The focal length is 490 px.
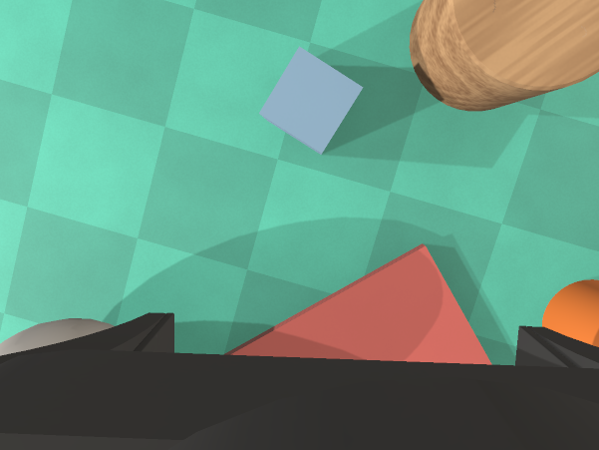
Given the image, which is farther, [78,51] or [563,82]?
[78,51]

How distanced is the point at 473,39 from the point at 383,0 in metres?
0.071

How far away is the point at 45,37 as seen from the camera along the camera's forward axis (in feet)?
0.674

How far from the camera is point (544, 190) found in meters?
0.206

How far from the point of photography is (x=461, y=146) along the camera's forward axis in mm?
205

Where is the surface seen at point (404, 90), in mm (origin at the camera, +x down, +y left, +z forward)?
(-56, -43, 203)

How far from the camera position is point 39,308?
22.0 cm

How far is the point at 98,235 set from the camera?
21.5 centimetres

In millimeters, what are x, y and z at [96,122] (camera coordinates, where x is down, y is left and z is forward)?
(-44, 86, 209)

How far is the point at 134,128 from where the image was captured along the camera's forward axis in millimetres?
209

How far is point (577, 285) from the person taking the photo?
20.7 cm

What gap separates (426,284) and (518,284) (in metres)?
0.042

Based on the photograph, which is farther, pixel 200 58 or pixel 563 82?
pixel 200 58

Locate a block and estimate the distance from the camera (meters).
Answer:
(310, 100), 0.174 meters

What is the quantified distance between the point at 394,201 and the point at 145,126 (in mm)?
110

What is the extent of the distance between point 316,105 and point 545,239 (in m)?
0.116

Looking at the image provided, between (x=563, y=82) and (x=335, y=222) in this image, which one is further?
(x=335, y=222)

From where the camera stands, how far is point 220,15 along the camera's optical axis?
0.202 m

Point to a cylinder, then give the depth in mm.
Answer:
[513,38], 141 mm
